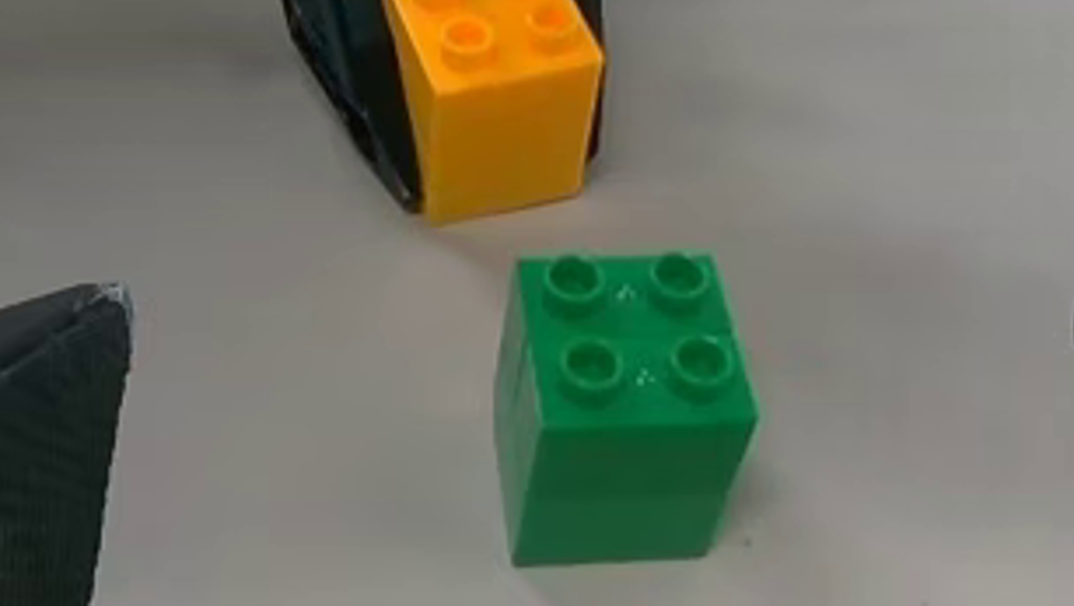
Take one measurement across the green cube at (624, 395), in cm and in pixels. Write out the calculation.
True size ≈ 4.8 cm
Opposite edges: (620, 258), (630, 560)
Size in pixels = sqrt((630 - 620)^2 + (560 - 258)^2) = 302 px
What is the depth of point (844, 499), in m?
0.227
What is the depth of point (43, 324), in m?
0.088
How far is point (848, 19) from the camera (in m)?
0.312
